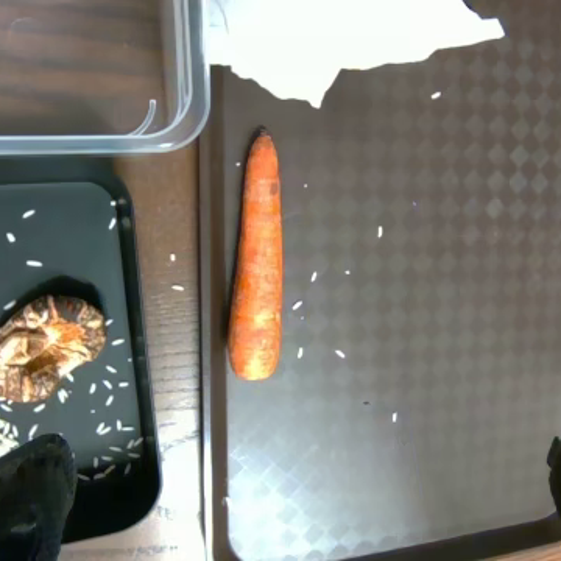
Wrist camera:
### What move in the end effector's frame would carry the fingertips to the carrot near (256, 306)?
left by 3.3 cm; down by 6.1 cm; forward by 17.1 cm

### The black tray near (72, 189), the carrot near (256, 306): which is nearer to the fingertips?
carrot

